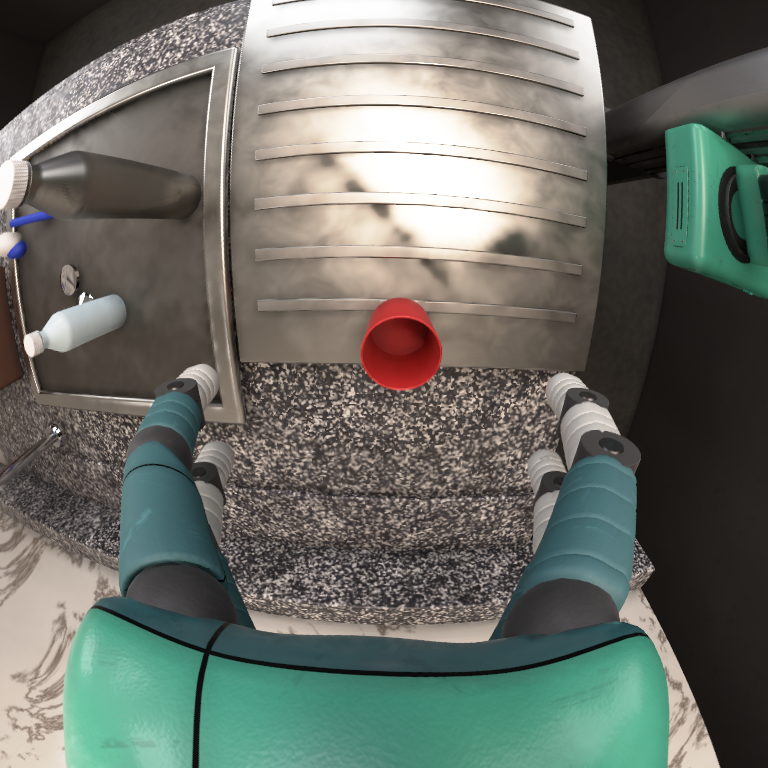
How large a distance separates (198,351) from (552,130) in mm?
596

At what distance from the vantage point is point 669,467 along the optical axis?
118.6 cm

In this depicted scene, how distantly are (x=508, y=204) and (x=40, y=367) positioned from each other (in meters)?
0.940

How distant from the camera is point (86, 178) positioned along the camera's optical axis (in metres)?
0.173

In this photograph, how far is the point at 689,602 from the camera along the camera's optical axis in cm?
83.1

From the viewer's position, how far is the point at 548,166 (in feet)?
1.116

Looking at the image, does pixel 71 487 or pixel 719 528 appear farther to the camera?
pixel 719 528

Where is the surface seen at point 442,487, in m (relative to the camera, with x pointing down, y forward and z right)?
(0.179, 0.562, 0.101)

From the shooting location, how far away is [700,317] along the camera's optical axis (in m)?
1.005

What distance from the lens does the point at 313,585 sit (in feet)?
1.716

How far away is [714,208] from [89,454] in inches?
47.82

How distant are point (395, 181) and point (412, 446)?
38.5 cm

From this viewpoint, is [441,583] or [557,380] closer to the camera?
[557,380]

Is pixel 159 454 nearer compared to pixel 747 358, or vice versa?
pixel 159 454

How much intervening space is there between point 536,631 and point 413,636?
620 mm

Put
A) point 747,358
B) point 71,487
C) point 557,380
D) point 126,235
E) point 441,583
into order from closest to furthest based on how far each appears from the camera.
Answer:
point 557,380 < point 126,235 < point 441,583 < point 71,487 < point 747,358

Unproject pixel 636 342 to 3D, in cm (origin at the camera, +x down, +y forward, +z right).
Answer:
(-20.6, 135.5, 125.4)

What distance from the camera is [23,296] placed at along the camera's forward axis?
411mm

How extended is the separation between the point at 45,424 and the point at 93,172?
0.761 metres

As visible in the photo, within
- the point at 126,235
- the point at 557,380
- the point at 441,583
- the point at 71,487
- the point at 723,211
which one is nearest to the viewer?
the point at 557,380

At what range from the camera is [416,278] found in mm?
412

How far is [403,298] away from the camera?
1.341ft

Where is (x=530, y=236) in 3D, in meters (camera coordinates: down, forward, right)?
(-0.192, 0.385, 0.190)
